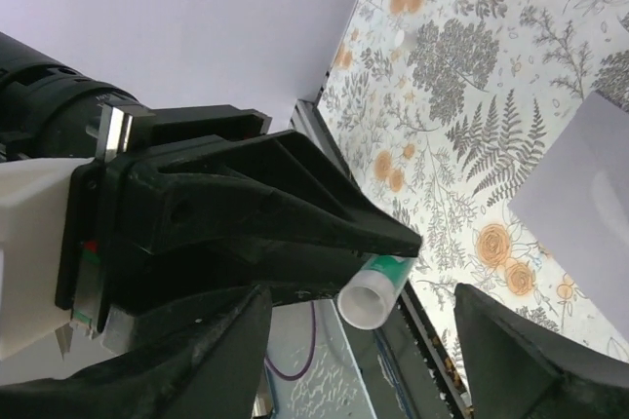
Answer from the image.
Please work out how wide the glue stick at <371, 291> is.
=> roughly 1.8 centimeters
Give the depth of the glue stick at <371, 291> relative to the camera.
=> roughly 15.8 centimeters
